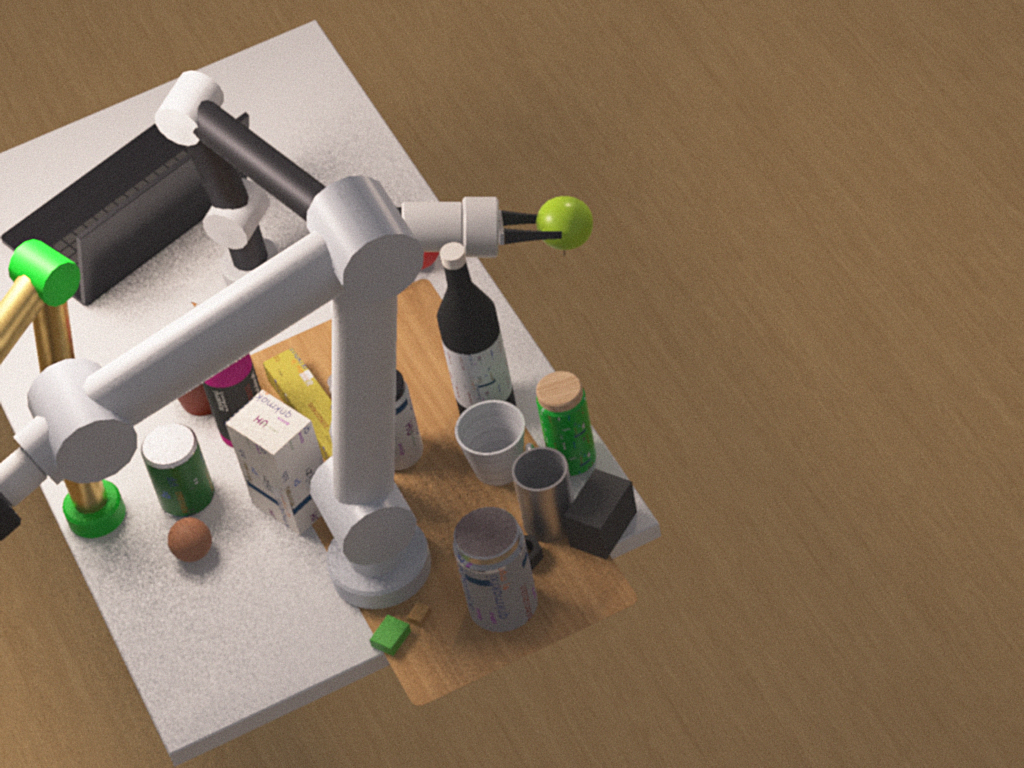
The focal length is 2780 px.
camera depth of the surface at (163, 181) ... 12.4ft
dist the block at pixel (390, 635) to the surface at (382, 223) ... 2.0ft
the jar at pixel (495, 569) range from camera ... 10.9ft
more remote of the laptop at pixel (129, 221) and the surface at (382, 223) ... the laptop at pixel (129, 221)
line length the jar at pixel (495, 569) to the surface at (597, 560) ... 0.6ft
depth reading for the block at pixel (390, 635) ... 11.2ft
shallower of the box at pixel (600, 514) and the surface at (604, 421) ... the box at pixel (600, 514)
